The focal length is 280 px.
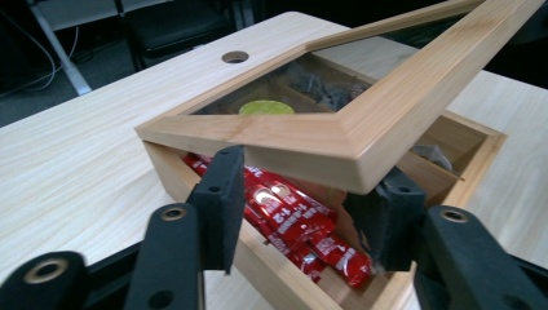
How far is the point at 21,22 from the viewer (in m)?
1.536

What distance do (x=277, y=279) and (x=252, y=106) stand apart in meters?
0.170

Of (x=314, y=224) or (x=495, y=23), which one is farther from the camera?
(x=314, y=224)

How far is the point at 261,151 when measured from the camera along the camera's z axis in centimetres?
10.2

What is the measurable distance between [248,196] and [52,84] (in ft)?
6.486

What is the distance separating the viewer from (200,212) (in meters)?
0.074

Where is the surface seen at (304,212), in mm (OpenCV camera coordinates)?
(25, 46, 220)

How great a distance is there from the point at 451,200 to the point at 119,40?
8.012 ft

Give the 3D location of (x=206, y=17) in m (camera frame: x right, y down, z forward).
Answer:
(-0.286, -0.589, 1.197)

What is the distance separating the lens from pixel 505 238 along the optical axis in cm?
25.5

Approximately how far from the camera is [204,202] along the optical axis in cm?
7.3

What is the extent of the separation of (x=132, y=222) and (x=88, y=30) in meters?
2.261

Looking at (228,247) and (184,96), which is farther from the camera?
(184,96)

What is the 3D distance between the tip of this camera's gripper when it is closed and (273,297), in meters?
0.132

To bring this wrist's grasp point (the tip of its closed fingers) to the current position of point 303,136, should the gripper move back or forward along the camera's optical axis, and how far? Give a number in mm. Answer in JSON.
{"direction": "back", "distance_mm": 21}

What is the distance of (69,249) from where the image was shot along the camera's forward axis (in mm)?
255

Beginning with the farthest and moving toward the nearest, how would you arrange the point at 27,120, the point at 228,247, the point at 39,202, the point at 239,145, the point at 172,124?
1. the point at 27,120
2. the point at 39,202
3. the point at 172,124
4. the point at 239,145
5. the point at 228,247

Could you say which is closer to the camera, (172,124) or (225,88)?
(172,124)

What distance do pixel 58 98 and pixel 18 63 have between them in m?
0.223

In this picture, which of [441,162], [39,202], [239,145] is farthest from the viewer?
[39,202]

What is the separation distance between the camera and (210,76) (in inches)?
18.24

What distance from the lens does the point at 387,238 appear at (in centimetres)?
7.4

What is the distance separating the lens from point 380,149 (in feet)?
0.244

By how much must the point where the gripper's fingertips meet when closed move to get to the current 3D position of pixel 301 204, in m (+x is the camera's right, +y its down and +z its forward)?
(0.013, 0.034, 0.114)

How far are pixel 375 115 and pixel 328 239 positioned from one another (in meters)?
0.159

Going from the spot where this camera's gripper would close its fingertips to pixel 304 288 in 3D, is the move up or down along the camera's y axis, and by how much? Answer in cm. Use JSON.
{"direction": "down", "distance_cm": 6.9}

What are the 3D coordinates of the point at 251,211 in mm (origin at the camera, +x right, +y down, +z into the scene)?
(-17, 44, 219)
